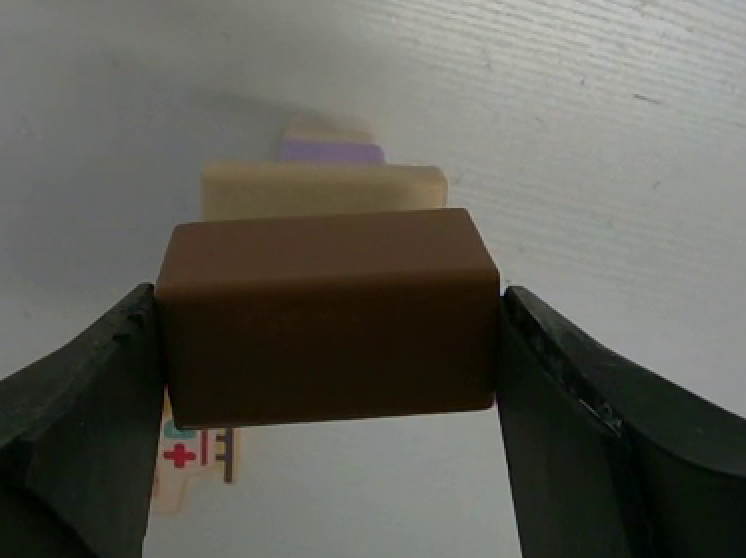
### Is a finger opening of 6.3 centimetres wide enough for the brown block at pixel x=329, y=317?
Yes.

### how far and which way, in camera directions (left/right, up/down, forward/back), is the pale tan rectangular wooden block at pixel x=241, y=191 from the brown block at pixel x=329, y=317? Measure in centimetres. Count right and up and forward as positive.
(-2.2, +2.0, +5.5)

